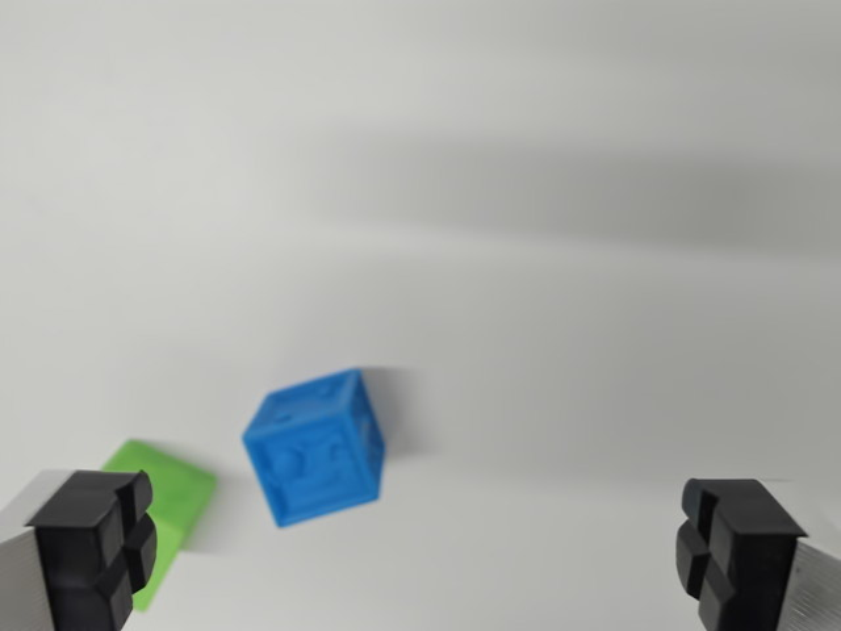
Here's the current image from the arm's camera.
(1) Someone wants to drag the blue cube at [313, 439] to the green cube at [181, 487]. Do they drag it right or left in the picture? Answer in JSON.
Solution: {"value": "left"}
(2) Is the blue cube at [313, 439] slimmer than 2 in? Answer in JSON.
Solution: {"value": false}
